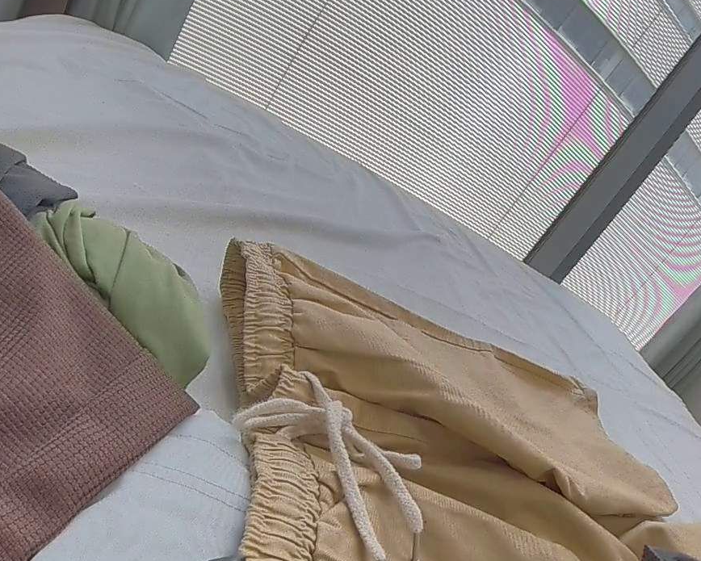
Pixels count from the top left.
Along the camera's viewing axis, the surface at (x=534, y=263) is 57.4 inches out.
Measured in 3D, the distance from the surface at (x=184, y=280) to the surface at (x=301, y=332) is 2.8 inches.
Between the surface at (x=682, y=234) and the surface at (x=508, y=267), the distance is 39.7 inches.
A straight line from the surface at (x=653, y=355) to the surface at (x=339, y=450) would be 74.4 inches long.
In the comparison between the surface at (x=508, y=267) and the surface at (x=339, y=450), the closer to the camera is the surface at (x=339, y=450).
